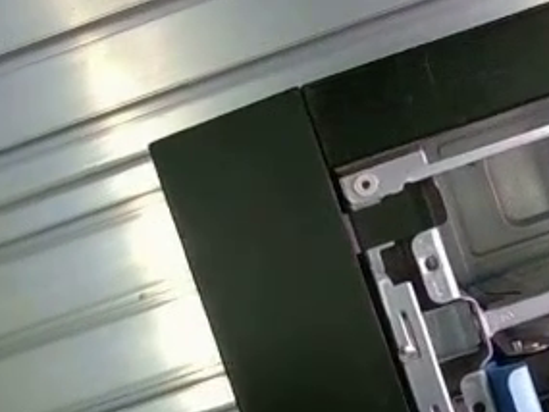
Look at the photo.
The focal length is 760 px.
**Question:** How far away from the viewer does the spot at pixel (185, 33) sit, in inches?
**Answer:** Approx. 13.8 in.

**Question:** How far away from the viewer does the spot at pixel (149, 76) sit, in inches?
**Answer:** Approx. 13.9 in.

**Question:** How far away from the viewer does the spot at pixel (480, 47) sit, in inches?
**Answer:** Approx. 6.3 in.

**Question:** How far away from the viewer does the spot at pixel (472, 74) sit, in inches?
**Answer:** Approx. 6.3 in.

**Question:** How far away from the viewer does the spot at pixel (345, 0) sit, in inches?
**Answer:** Approx. 13.4 in.

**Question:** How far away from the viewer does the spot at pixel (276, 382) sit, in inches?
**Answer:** Approx. 6.6 in.

